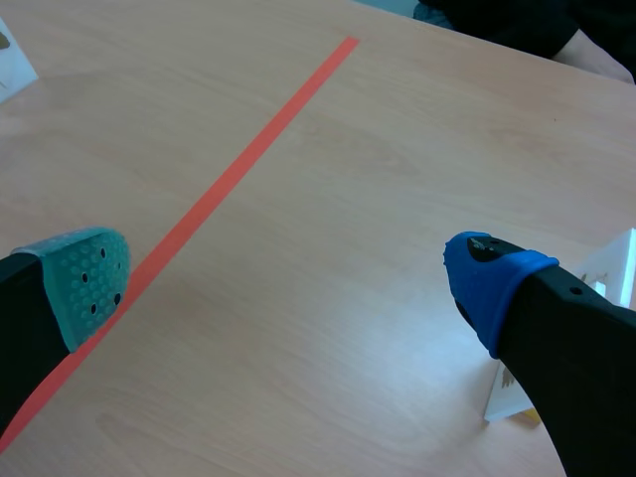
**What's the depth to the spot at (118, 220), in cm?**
36.3 centimeters.

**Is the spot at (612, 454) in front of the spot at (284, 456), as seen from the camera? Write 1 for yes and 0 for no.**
1

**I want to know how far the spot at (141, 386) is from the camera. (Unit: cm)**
28.4 centimeters.

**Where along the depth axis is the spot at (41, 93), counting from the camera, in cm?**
45.2 centimeters.

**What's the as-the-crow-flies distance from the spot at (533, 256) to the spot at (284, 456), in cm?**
23.9 centimeters.

